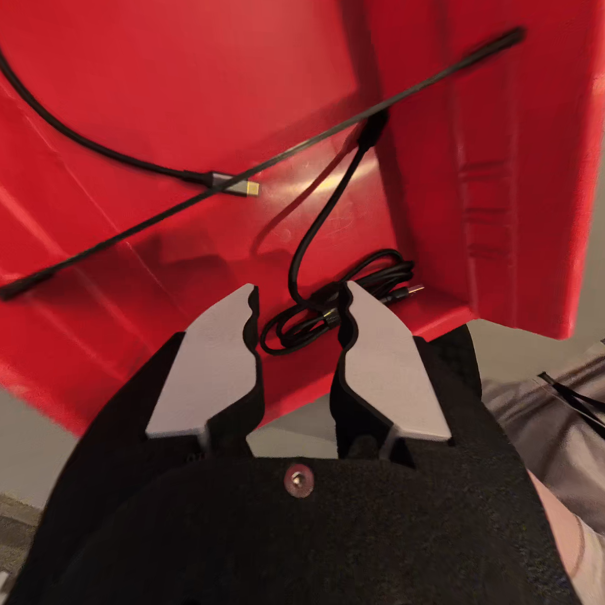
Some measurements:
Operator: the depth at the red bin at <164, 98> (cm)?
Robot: 13.6 cm.
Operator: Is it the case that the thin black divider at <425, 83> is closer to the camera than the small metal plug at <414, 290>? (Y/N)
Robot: Y.
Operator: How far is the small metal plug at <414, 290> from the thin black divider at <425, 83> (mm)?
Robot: 141 mm.
